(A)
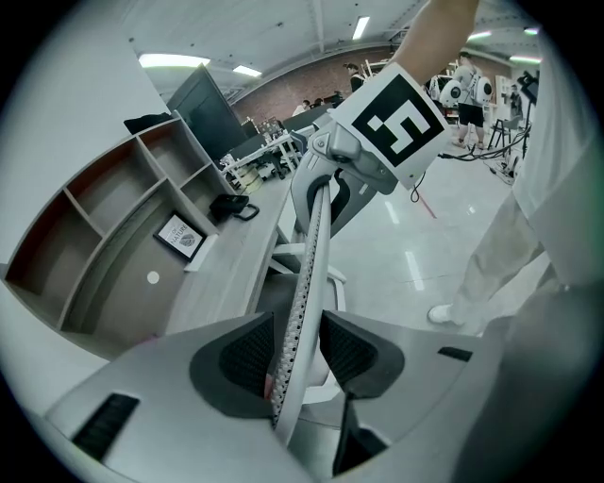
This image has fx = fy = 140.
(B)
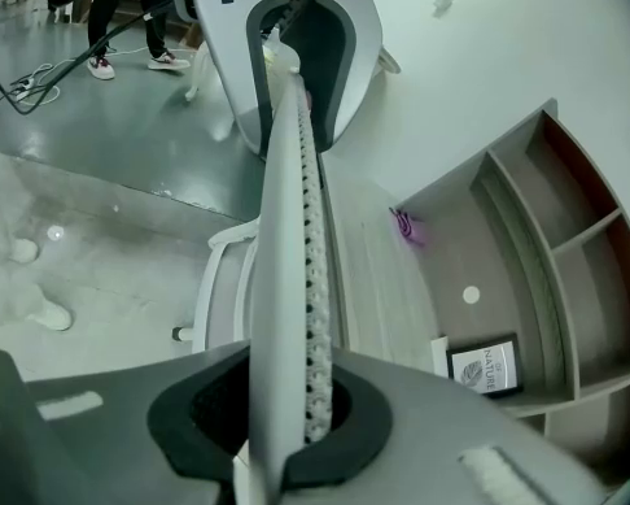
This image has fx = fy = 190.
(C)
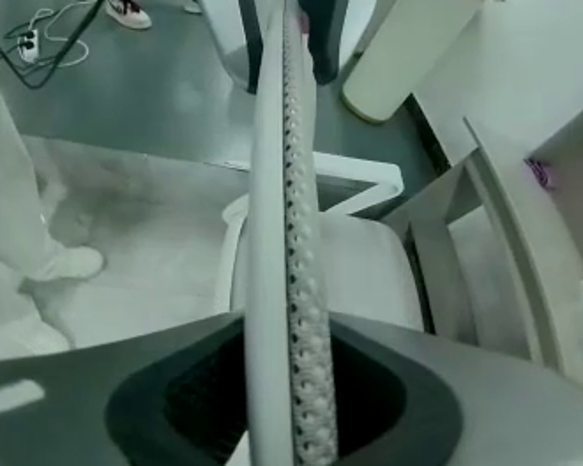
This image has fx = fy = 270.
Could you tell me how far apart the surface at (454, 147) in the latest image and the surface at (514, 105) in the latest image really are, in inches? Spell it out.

thirteen inches

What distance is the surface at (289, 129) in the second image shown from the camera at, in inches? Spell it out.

four inches

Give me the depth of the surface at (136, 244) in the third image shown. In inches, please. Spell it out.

thirty-four inches

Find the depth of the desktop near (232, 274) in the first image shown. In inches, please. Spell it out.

sixteen inches

